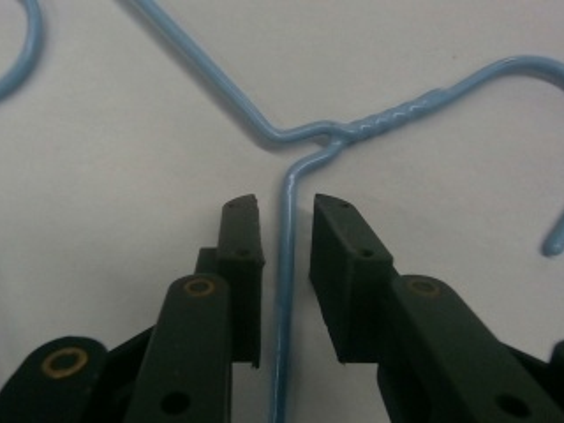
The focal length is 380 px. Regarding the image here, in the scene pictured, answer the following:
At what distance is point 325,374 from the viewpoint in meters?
0.117

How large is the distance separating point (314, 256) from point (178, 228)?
0.142 ft

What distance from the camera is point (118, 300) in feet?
0.349

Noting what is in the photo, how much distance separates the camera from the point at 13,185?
0.109 metres

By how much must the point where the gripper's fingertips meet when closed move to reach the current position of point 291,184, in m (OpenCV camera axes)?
(0.004, -0.017, 0.004)

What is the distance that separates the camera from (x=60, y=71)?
0.380 feet

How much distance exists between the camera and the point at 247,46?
12.2 centimetres

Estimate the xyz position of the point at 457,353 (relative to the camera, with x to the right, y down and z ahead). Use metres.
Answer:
(0.024, 0.020, 0.056)

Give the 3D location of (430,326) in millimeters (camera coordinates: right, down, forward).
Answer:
(23, 18, 61)

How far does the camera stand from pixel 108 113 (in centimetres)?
11.5

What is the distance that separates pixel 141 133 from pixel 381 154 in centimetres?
7.4

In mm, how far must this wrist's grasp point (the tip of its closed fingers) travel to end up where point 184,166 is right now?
36

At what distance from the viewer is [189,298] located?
65mm

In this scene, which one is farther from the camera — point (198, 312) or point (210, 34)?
point (210, 34)

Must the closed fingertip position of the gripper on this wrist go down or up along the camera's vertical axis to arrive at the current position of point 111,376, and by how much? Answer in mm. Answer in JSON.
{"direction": "down", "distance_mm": 17}

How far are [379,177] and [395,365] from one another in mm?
65

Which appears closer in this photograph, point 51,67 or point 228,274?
point 228,274

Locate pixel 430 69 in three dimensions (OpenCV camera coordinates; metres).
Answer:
(0.047, -0.045, 0.125)

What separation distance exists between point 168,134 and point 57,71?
0.042m

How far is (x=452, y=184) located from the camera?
4.87 inches

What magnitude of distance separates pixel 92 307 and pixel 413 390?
8.7 centimetres

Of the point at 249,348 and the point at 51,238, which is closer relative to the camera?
the point at 249,348

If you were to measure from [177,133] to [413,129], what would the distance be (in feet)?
0.242

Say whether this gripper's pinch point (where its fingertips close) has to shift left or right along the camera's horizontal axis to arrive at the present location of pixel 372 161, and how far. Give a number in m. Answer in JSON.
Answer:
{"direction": "right", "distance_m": 0.029}

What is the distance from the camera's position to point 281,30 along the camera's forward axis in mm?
123
